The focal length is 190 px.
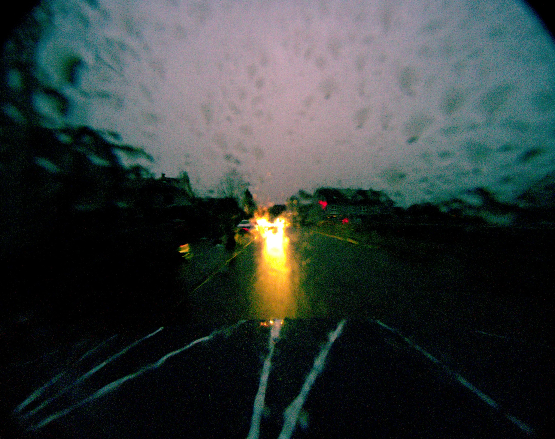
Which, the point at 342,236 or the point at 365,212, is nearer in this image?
the point at 342,236

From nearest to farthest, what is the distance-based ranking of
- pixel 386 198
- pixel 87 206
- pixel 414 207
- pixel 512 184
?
pixel 512 184
pixel 87 206
pixel 386 198
pixel 414 207

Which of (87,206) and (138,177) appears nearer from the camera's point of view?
(87,206)

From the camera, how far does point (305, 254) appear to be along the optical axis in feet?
30.5

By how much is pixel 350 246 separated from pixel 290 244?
13.1ft

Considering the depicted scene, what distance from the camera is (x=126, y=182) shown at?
20.2 metres

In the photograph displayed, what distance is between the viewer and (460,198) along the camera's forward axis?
2079 cm

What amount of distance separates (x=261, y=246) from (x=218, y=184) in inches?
200

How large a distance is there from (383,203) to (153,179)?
60480 mm

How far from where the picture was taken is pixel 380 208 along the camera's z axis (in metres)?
59.4

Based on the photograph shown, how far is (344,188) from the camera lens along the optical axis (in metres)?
62.0

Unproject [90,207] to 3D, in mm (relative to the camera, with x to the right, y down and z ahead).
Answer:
(-16673, -1244, 17270)

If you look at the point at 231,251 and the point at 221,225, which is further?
the point at 221,225

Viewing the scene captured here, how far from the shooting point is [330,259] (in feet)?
26.4

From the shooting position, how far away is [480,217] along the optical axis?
26162 millimetres

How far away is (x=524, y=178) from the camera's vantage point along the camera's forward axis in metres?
14.1

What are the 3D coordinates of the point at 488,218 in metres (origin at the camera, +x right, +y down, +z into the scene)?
(27.09, -0.40, 25.14)

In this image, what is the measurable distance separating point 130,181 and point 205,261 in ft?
62.1

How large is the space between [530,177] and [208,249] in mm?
22842

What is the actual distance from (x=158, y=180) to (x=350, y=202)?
47345mm

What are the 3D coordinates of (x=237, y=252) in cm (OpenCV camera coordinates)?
(-216, 164, 1030)

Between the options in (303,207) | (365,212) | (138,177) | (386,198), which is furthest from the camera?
(386,198)

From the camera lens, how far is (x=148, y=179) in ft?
124
